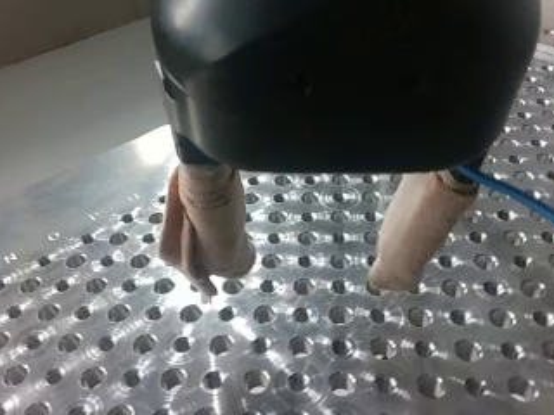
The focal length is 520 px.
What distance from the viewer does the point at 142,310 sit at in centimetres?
20.4

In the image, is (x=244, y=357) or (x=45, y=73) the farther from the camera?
(x=45, y=73)

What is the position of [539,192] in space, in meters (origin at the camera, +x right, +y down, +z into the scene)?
(0.119, -0.007, 0.237)

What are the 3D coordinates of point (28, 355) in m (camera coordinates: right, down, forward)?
(-0.090, 0.054, 0.193)

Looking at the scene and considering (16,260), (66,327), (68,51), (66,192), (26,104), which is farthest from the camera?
(68,51)

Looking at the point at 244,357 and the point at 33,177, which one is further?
the point at 33,177

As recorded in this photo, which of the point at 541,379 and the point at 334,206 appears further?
the point at 334,206

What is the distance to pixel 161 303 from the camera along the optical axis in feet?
0.676

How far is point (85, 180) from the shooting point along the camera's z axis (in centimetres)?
27.7

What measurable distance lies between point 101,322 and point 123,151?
0.123 metres

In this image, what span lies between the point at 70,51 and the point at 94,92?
1.565 ft

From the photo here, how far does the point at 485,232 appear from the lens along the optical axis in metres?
0.220

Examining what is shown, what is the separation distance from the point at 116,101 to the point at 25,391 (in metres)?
1.892

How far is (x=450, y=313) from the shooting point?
19.0 cm

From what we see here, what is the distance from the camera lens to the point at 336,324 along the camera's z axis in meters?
0.191

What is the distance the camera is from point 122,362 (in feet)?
0.611

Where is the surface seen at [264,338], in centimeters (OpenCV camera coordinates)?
(-0.5, 4.7, 18.9)

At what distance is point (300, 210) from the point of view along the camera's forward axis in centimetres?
24.3

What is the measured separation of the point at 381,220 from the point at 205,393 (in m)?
0.108

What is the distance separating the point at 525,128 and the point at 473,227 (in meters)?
0.092

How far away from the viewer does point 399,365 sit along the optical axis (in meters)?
0.175

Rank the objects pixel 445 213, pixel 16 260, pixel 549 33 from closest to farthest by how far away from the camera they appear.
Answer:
pixel 445 213, pixel 16 260, pixel 549 33
